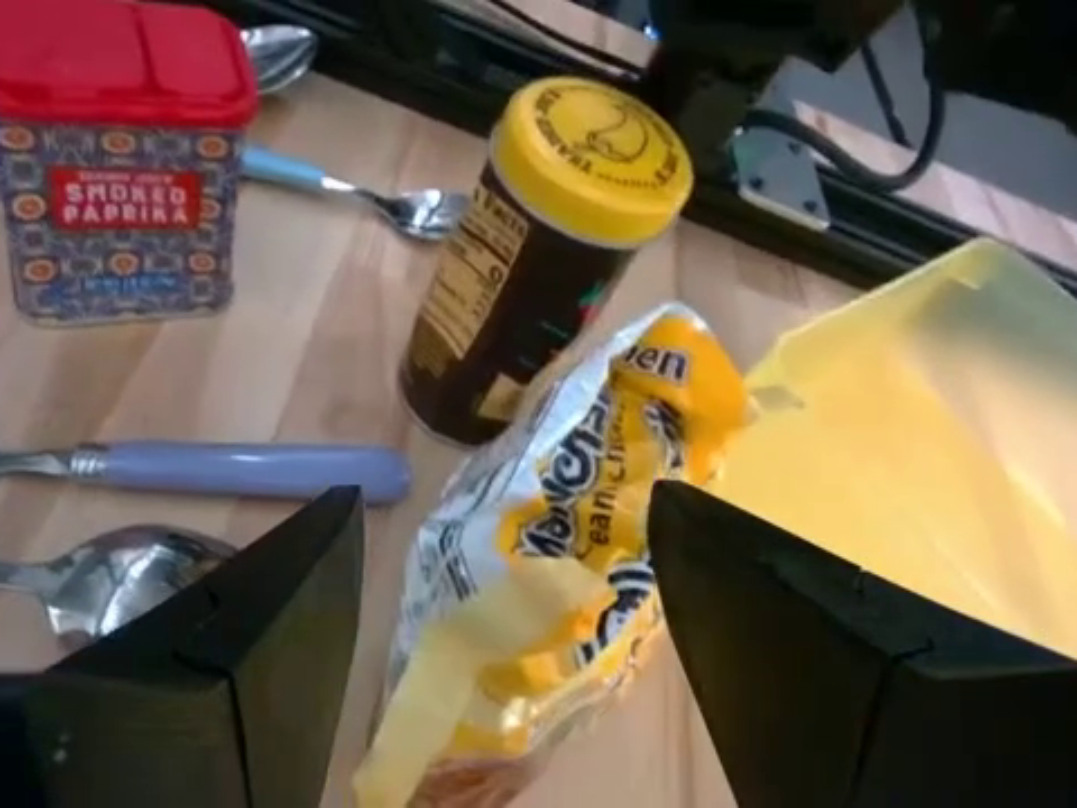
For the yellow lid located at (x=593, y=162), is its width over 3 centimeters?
yes
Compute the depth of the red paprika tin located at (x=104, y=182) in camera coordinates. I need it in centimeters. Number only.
18.9
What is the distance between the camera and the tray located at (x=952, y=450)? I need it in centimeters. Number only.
32.3
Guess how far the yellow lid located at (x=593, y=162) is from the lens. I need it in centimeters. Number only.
16.6
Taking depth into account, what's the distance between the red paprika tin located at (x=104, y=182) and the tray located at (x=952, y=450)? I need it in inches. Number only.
13.7
